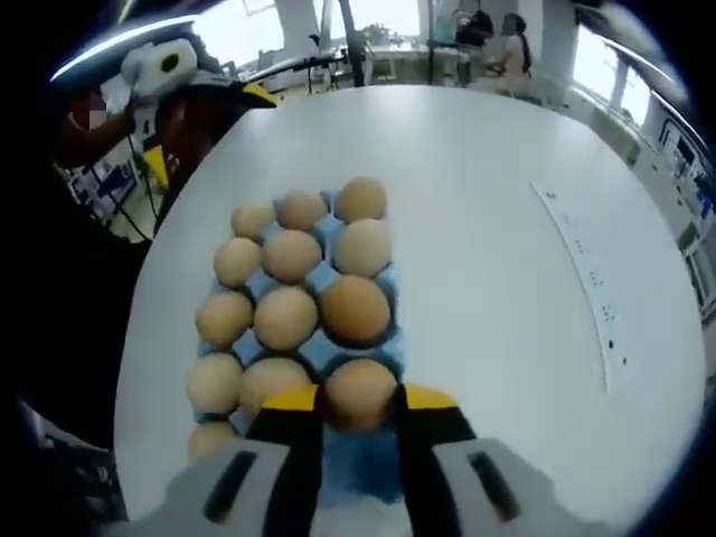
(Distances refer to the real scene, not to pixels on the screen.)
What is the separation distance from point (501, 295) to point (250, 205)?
228 mm

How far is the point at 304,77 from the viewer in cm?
287.6

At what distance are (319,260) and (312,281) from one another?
1.8 centimetres

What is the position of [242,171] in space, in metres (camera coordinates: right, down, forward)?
(-0.191, -0.168, 0.319)

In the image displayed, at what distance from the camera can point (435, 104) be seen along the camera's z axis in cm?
38.7

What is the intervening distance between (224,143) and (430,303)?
0.551 meters

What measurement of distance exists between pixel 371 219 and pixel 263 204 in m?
0.104

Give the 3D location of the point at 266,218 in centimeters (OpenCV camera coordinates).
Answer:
(-7.9, -4.8, 18.3)

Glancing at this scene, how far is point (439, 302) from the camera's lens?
0.175m

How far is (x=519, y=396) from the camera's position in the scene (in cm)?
12.7

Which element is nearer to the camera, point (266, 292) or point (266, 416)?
point (266, 416)

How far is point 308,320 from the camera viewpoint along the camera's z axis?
0.131 meters

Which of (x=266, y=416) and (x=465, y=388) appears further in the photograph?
(x=465, y=388)

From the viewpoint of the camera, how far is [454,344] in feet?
0.515

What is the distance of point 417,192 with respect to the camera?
0.784 ft

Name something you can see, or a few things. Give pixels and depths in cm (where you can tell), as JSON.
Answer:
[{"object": "tray", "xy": [363, 470], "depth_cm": 9.8}, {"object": "thin marked strip", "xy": [582, 269]}]

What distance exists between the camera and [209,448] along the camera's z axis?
8.8 centimetres

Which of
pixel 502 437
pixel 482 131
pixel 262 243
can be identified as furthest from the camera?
pixel 482 131
